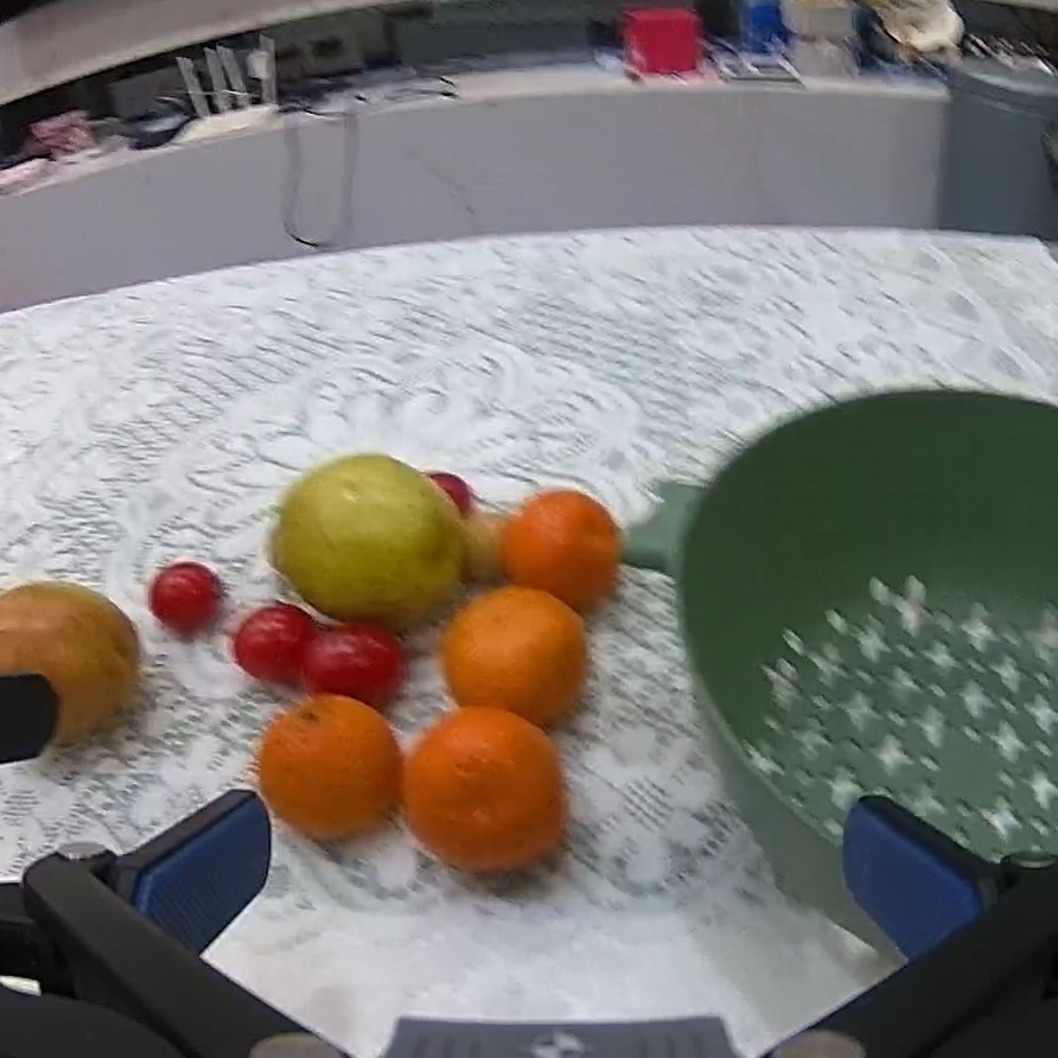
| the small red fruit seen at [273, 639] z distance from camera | 30.0 centimeters |
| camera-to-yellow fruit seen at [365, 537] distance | 29.2 centimeters |
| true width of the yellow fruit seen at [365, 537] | 6.8 centimeters |
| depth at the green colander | 30.2 centimeters |
